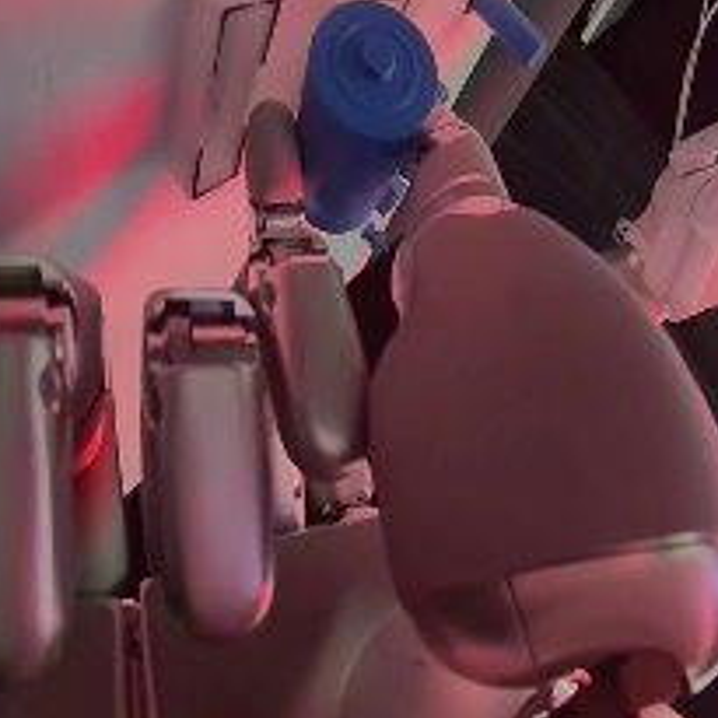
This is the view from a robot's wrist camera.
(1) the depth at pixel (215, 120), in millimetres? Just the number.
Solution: 112
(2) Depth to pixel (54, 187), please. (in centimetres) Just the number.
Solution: 9.8
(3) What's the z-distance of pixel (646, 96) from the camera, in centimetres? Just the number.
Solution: 219.5
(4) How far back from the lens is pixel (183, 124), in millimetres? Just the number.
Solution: 113
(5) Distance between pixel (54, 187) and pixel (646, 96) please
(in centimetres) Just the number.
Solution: 294.5
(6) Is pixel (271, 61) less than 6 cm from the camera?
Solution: No.
